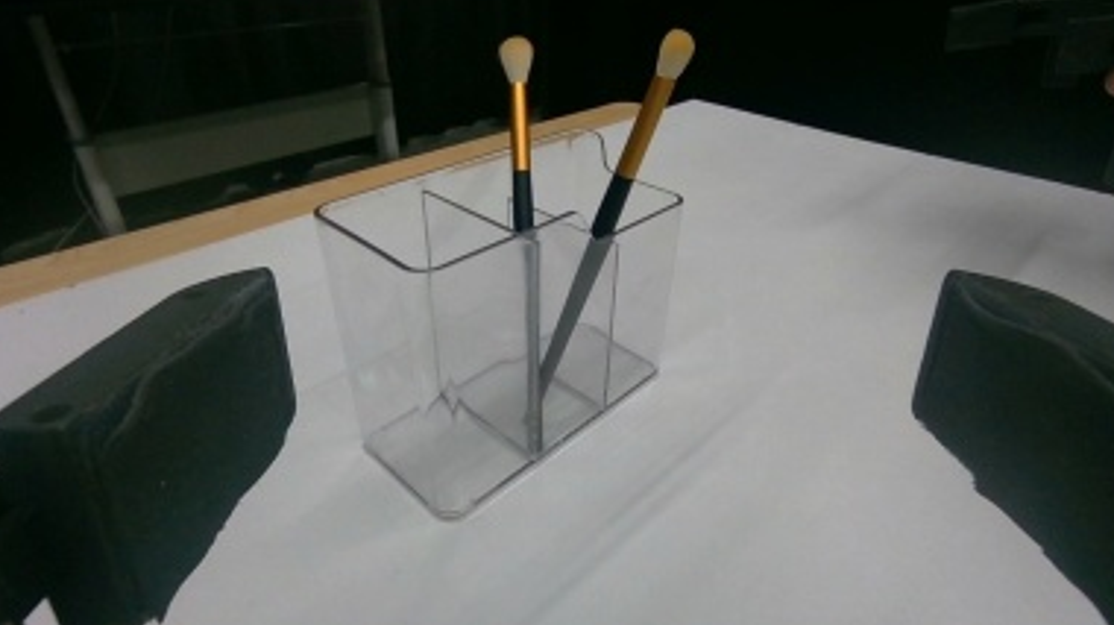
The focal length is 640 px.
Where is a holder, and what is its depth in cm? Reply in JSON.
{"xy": [449, 286], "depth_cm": 17.6}
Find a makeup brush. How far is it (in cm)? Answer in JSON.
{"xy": [678, 42], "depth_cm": 19.7}
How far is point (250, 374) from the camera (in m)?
0.071
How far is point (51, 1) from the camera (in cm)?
86.9
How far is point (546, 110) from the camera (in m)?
1.665
